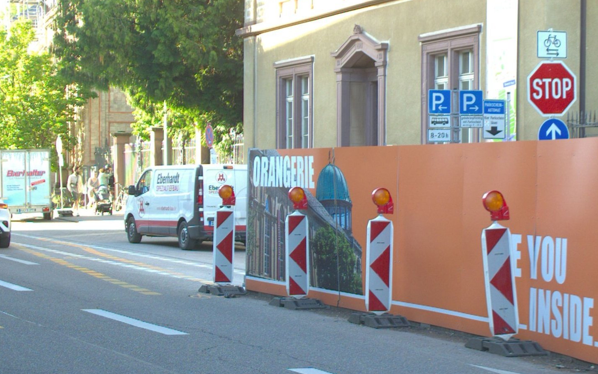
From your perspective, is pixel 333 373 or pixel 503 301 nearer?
pixel 333 373

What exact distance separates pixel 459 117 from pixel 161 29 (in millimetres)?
19746

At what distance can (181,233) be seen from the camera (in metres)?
33.4

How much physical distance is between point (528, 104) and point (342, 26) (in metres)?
9.44

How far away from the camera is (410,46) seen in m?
32.6

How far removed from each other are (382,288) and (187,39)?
2741 cm

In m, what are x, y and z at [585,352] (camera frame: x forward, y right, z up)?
(12.64, 2.54, -1.46)

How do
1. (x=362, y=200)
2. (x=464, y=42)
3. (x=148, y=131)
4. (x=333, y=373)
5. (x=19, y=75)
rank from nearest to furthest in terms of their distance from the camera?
(x=333, y=373)
(x=362, y=200)
(x=464, y=42)
(x=148, y=131)
(x=19, y=75)

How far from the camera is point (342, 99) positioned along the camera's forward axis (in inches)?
1424

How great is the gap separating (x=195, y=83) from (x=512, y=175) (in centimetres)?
3109

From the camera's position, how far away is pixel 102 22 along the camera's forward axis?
1624 inches

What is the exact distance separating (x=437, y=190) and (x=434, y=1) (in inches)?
648

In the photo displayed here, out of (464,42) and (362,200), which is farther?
(464,42)

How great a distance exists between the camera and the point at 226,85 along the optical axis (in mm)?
44514

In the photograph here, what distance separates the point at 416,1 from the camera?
32262 millimetres

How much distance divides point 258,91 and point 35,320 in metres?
27.0

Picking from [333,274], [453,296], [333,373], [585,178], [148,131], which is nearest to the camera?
[333,373]

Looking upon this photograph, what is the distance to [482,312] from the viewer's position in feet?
47.4

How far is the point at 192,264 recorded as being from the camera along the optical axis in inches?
1046

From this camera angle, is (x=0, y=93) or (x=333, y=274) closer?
(x=333, y=274)

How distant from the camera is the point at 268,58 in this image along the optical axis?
41.0 meters

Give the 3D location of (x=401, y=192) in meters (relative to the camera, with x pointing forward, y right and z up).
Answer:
(16.23, 1.16, -0.06)

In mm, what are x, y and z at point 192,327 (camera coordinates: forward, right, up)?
(14896, -1113, -1447)
